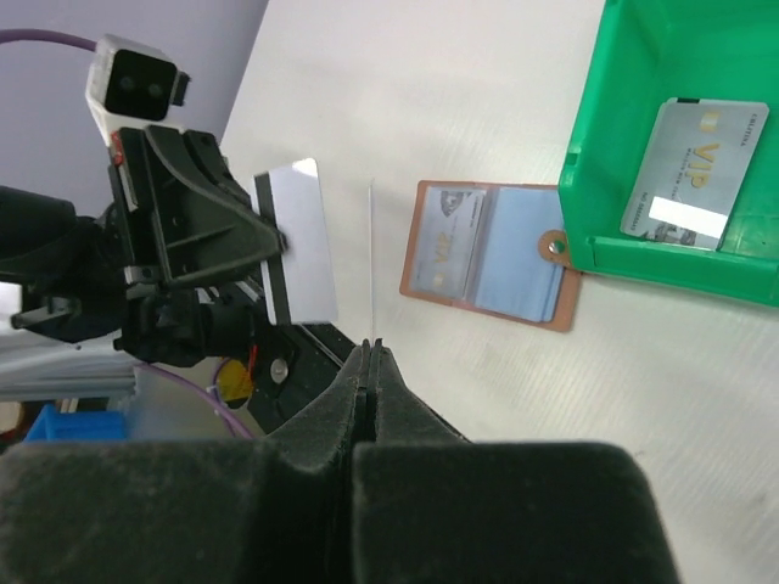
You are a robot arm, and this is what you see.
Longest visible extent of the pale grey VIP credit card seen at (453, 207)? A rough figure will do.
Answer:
0.09 m
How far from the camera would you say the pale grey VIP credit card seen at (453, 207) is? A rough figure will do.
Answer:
0.40 m
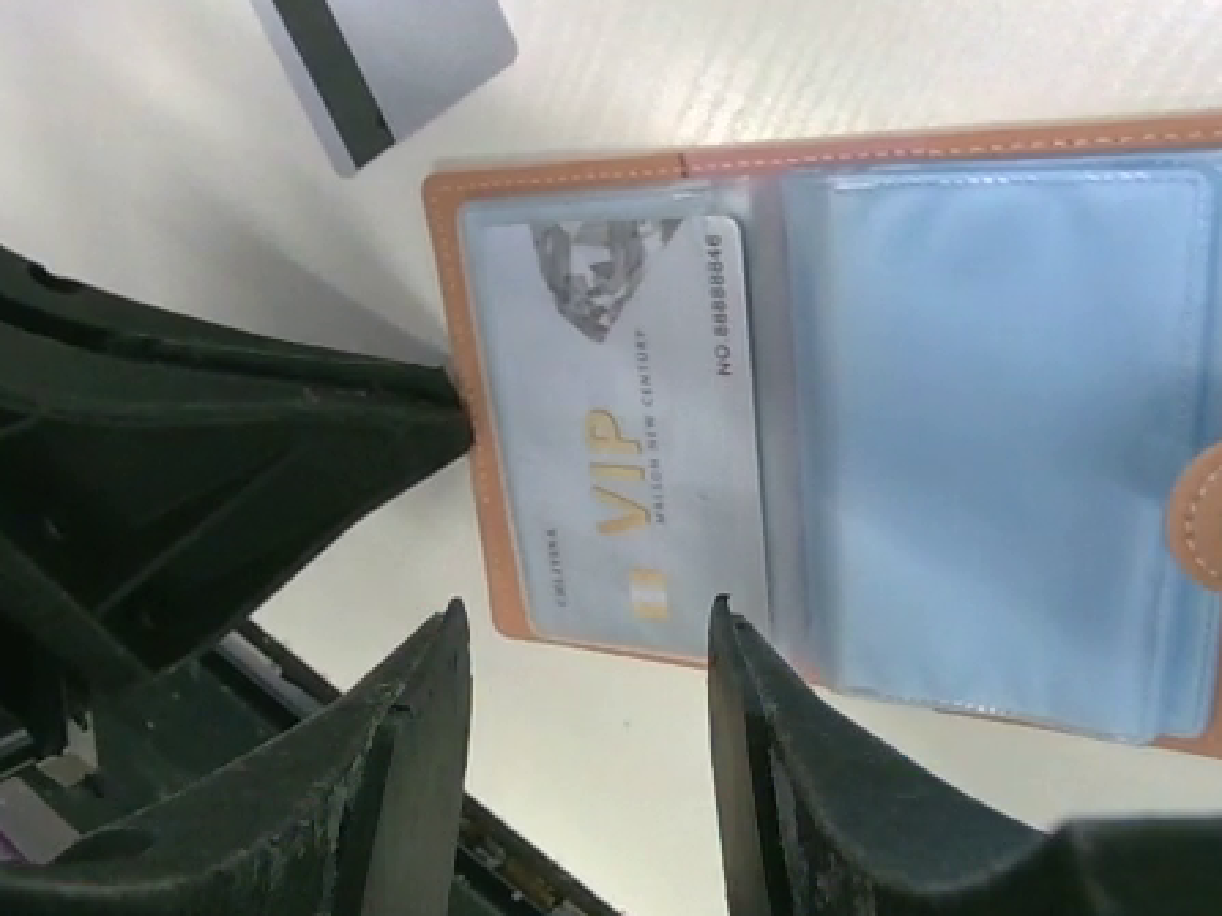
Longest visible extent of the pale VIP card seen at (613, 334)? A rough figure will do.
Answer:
0.09 m
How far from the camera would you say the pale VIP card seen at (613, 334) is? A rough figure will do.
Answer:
0.20 m
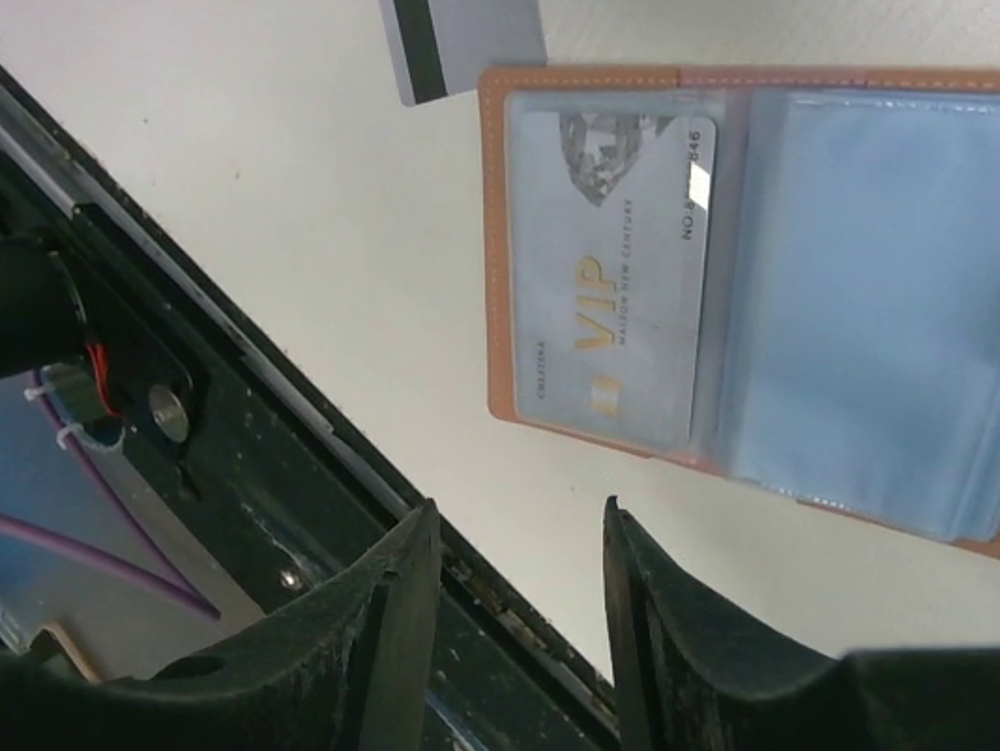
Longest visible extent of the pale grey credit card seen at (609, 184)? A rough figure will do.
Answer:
0.09 m
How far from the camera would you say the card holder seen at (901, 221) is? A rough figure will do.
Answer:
0.15 m
